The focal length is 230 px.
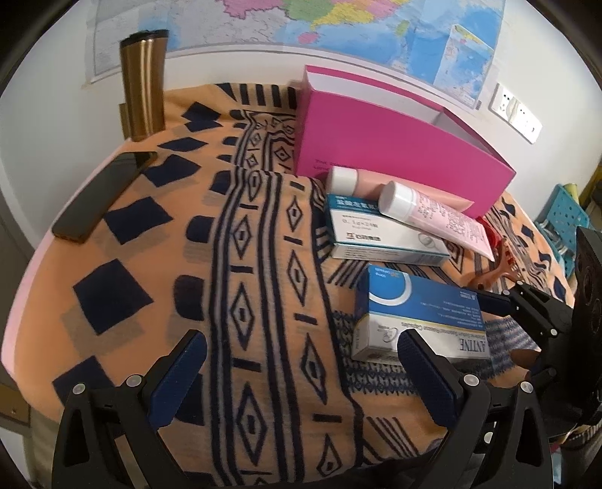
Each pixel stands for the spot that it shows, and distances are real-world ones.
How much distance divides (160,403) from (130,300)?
105 mm

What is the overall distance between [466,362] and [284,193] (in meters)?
0.21

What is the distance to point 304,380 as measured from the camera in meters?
0.12

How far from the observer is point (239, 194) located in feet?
0.70

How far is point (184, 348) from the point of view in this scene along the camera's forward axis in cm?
8.5

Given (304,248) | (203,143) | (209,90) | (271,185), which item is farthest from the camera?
(209,90)

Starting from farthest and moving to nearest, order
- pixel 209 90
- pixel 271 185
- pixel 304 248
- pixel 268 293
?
pixel 209 90
pixel 271 185
pixel 304 248
pixel 268 293

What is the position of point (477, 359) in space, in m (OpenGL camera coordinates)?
(0.125, -0.067, -0.119)

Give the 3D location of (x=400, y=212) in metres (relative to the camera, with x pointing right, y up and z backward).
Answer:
(0.085, 0.045, -0.183)

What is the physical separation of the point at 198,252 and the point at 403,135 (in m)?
0.22

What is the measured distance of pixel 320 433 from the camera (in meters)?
0.10

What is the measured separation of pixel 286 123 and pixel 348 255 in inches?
11.42

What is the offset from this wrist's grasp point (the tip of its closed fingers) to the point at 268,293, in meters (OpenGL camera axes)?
(-0.023, 0.015, -0.025)

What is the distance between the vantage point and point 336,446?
3.91 inches

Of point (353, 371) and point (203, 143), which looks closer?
point (353, 371)

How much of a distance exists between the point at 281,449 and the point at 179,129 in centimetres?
42.5

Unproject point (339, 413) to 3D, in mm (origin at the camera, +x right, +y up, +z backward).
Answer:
(21, -83, -109)

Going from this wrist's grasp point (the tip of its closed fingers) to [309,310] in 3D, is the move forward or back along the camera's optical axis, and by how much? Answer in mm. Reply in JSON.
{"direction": "forward", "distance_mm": 24}

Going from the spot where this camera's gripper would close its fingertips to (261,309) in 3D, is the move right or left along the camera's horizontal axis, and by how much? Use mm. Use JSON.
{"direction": "left", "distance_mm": 26}

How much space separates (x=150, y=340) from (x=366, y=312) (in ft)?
0.45

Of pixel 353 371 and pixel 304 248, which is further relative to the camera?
pixel 304 248

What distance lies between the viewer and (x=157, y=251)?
158 mm

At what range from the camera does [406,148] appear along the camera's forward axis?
19.8cm

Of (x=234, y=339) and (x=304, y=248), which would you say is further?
(x=304, y=248)

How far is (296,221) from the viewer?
0.20m

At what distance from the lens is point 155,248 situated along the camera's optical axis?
0.16m

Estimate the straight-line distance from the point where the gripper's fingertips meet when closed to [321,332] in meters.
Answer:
0.02
